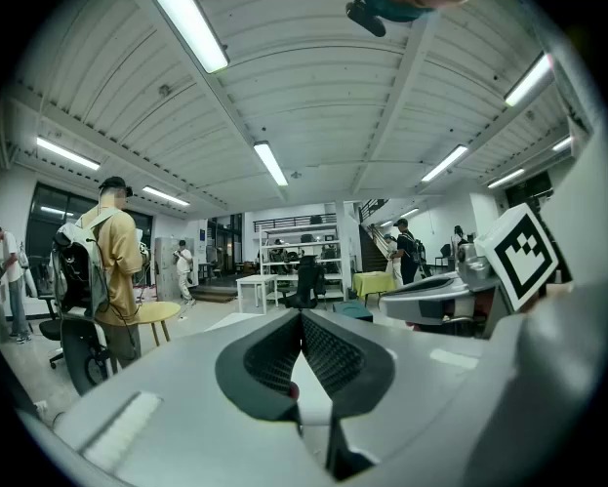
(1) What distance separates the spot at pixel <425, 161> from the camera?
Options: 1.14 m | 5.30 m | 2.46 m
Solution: 2.46 m
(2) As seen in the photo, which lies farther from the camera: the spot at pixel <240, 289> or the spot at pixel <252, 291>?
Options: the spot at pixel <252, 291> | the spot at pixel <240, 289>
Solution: the spot at pixel <252, 291>
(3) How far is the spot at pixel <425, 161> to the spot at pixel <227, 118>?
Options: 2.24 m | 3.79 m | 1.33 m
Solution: 3.79 m
